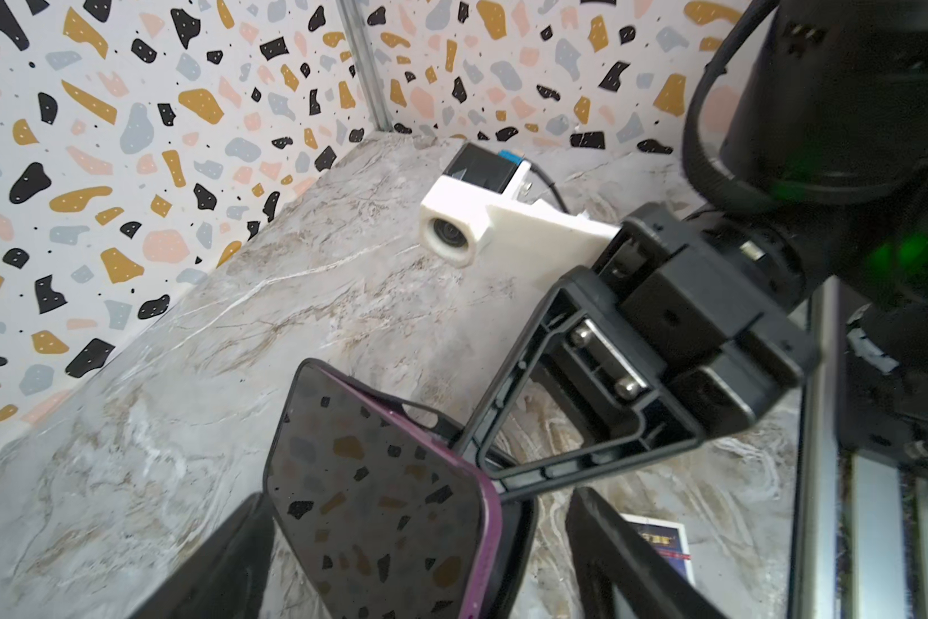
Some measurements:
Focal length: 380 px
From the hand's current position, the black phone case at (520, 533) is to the right.
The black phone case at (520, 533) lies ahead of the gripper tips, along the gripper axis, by 1.9cm.
